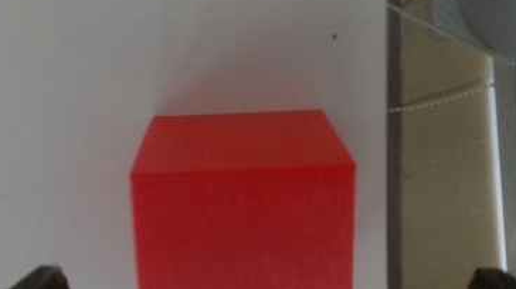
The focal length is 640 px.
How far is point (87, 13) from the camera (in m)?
0.18
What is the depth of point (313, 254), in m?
0.15
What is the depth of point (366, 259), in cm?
19.9
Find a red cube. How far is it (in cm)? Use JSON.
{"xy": [243, 235], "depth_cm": 14.4}
